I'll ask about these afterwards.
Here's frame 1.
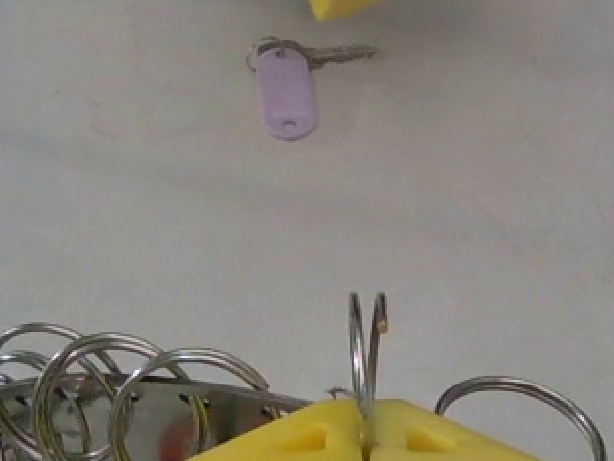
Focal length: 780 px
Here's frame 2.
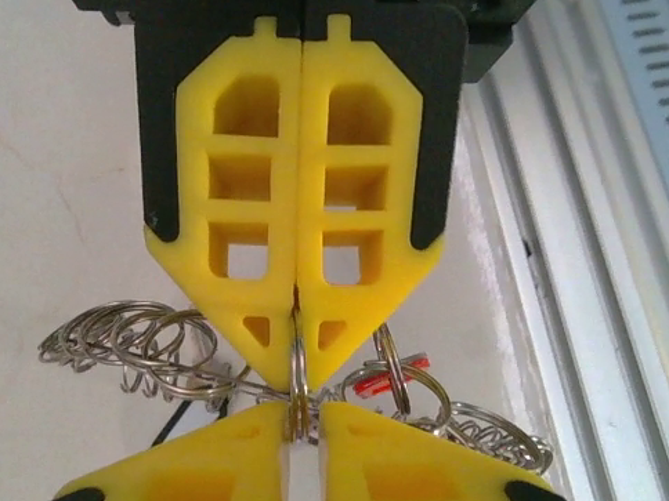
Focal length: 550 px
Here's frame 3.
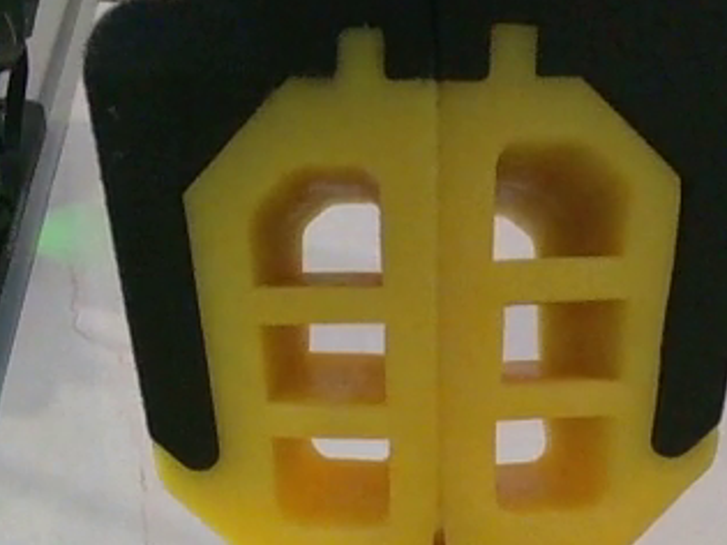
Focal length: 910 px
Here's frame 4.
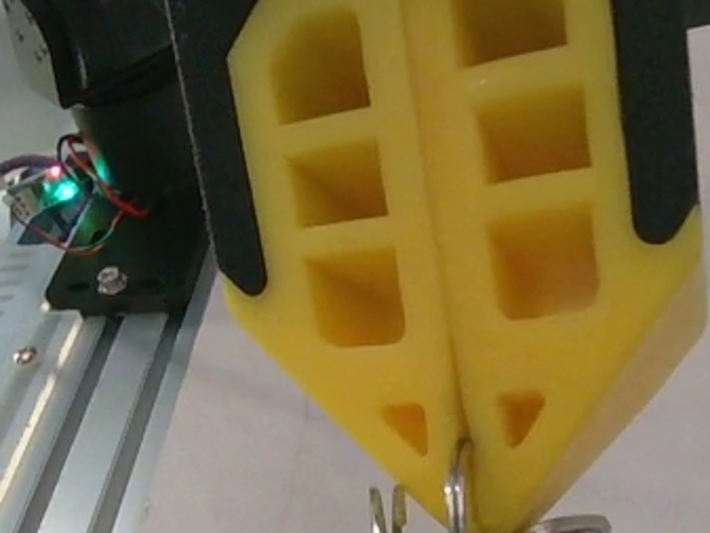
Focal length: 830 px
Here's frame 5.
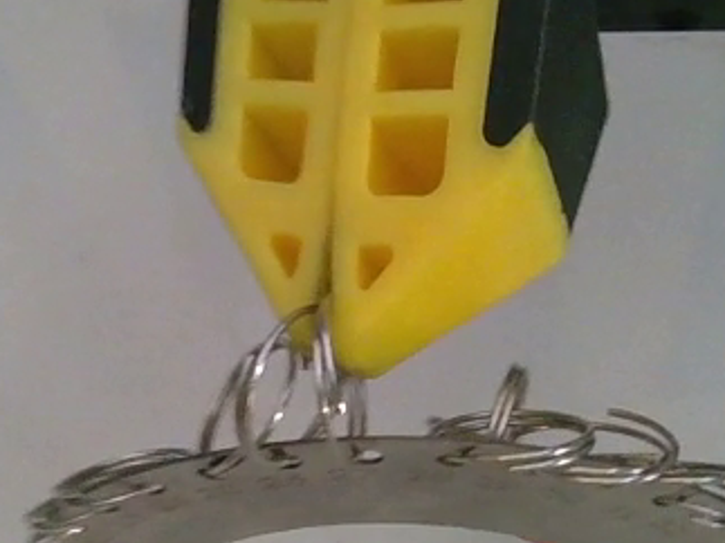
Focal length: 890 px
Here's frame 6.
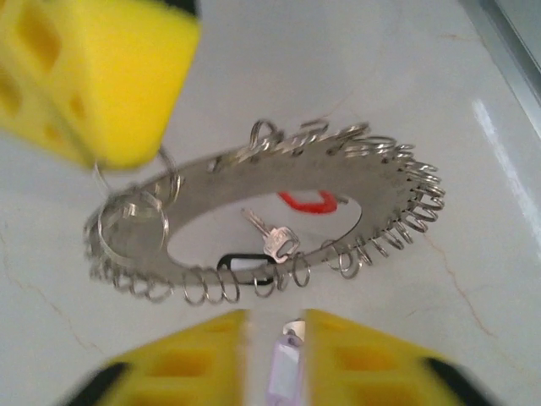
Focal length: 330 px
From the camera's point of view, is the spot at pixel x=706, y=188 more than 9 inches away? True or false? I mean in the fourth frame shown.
True.
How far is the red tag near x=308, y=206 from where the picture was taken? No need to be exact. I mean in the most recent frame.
9 inches.
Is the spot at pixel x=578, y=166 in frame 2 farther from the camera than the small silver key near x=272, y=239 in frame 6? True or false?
True.
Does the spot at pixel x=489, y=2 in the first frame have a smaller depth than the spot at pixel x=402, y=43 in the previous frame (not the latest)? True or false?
False.
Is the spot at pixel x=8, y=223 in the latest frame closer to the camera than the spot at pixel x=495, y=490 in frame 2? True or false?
False.
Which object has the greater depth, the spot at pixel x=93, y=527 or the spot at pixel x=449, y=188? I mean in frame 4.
The spot at pixel x=93, y=527.
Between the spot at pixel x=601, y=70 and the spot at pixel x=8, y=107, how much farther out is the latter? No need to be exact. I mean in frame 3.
15 inches.
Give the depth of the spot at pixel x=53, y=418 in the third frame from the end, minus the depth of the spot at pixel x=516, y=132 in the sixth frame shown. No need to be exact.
6 inches.
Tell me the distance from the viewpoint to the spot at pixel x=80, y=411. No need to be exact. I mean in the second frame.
10 inches.
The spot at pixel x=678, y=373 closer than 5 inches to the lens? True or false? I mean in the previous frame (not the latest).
False.
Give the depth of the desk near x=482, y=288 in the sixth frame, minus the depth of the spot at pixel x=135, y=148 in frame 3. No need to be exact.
4 inches.
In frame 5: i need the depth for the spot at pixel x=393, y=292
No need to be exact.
4 inches.
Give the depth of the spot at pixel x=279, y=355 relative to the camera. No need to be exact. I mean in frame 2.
4 inches.
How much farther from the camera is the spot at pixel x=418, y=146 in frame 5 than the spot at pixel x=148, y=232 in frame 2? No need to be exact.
1 inch.
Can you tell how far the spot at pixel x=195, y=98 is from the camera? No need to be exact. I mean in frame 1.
13 inches.
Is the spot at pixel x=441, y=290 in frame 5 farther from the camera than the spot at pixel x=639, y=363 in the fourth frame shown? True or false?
True.
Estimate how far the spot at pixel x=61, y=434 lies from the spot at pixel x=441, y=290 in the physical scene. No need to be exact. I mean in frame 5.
10 inches.
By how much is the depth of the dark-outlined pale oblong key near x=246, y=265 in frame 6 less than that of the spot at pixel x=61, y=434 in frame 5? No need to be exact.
4 inches.
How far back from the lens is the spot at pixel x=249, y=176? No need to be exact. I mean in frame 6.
4 inches.
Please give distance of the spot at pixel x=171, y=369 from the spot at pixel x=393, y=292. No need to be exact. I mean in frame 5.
10 inches.
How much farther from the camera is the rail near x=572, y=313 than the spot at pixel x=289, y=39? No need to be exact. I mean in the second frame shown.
8 inches.
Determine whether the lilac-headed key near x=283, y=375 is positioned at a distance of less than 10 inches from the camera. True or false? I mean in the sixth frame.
True.
